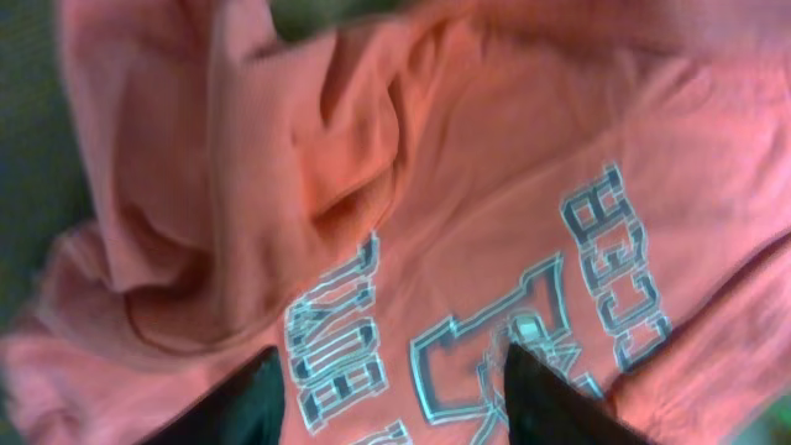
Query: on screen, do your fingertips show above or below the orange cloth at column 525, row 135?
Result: below
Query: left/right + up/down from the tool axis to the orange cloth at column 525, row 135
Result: right 2.7 inches, up 0.8 inches
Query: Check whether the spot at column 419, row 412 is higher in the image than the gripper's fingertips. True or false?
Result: false
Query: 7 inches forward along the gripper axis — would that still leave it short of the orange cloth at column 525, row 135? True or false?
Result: false
